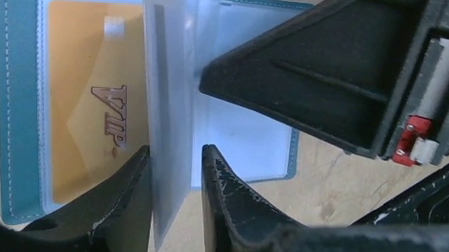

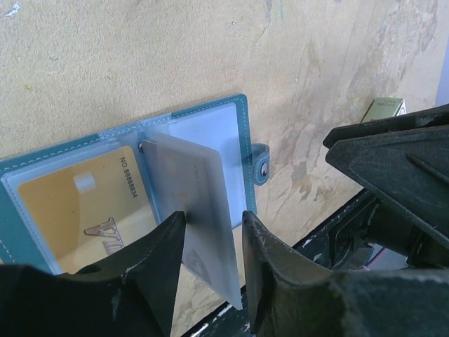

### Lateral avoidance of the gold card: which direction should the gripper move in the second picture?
right

